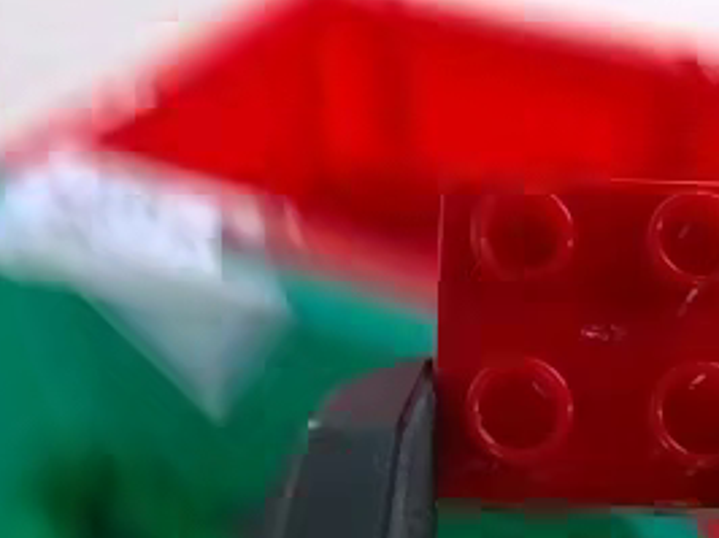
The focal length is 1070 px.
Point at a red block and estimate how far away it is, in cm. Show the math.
Location: (606, 344)
Opposite edges: (604, 182), (604, 506)
Span in the image = 506 − 182 = 324 px
Actual span ≈ 2.8 cm
Depth = focal length × actual span ÷ span in the image = 1070 × 2.8 ÷ 324 = 9.2 cm
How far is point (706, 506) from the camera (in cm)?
9.1
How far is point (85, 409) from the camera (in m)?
0.224
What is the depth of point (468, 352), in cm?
9.6
